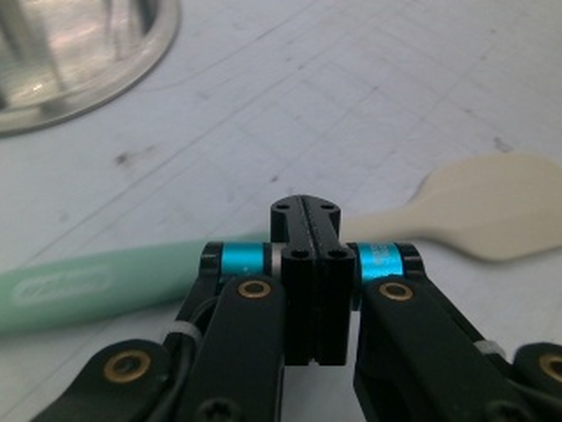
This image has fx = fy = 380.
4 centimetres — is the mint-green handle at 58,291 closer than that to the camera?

No

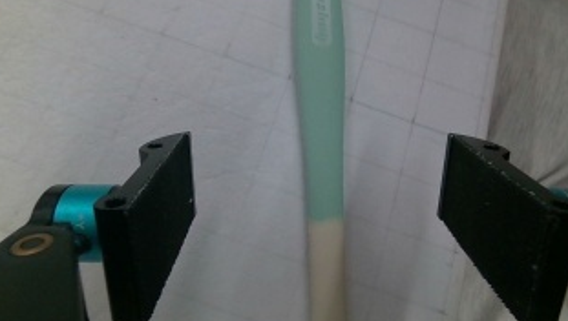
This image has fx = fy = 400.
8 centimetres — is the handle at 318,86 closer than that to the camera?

No

